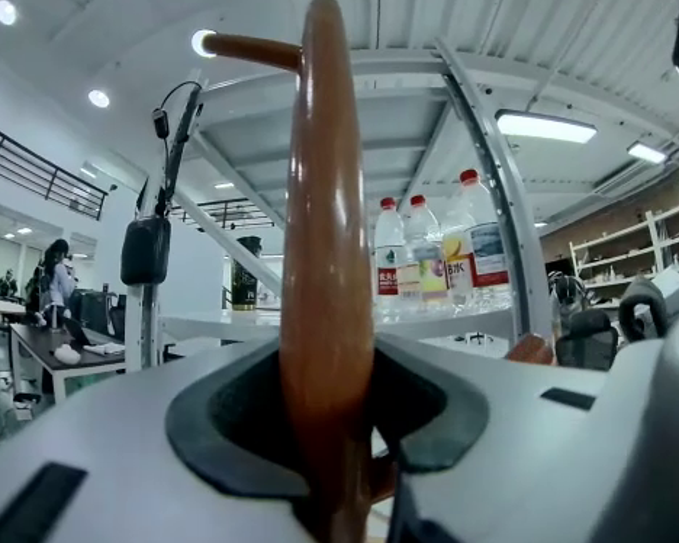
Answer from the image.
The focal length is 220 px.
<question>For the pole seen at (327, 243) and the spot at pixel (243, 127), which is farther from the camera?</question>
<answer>the spot at pixel (243, 127)</answer>
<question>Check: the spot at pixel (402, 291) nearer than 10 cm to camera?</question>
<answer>nope</answer>
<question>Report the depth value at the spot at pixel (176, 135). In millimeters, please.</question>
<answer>about 319 mm</answer>
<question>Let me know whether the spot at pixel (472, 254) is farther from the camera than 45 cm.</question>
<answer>nope</answer>
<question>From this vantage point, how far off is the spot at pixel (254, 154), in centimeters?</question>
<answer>about 51.5 cm</answer>
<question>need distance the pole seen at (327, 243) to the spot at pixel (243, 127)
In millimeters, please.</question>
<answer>about 493 mm</answer>
